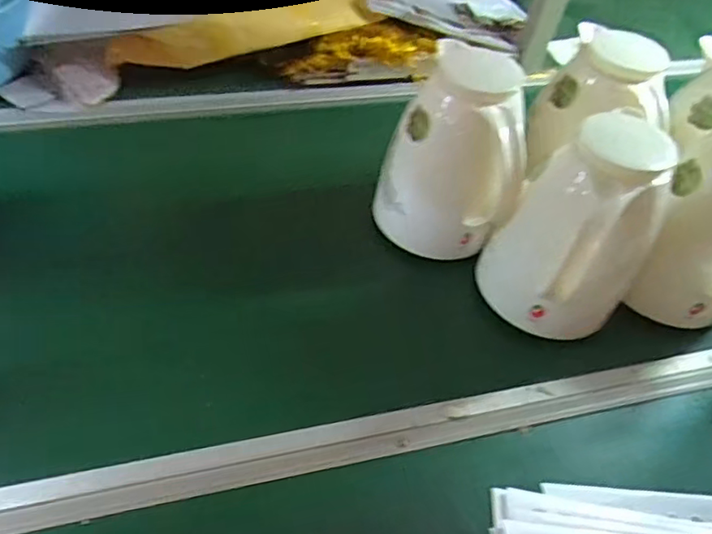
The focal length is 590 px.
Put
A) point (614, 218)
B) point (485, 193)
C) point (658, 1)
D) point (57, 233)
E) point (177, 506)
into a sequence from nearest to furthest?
point (177, 506) → point (614, 218) → point (485, 193) → point (57, 233) → point (658, 1)

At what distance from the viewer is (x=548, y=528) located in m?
0.508

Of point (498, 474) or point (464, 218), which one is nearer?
point (498, 474)

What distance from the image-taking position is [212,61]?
2.806ft

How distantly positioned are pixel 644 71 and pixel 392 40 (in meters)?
0.359

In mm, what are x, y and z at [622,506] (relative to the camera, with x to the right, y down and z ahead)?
(233, 211, 537)

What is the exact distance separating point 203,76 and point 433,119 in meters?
0.425

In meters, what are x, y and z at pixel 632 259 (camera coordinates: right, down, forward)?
(0.267, -0.007, 0.592)

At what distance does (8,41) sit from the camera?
0.750 metres

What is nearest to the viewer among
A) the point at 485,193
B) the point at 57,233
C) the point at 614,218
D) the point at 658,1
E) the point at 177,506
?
the point at 177,506

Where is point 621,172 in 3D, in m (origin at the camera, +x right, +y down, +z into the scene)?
(0.224, -0.080, 0.516)

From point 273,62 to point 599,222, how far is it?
1.915 ft

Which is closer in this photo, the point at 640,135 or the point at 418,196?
the point at 640,135

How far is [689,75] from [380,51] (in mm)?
395

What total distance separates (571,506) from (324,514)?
0.710 feet

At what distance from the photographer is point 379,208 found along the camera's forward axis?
2.349 ft

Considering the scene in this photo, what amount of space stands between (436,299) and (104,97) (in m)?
0.543

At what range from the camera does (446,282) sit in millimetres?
765

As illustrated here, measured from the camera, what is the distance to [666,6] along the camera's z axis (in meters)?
1.196

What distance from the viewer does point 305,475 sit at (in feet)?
1.660

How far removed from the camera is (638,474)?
1.974 ft

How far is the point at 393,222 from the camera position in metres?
0.691

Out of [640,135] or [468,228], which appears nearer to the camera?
[640,135]
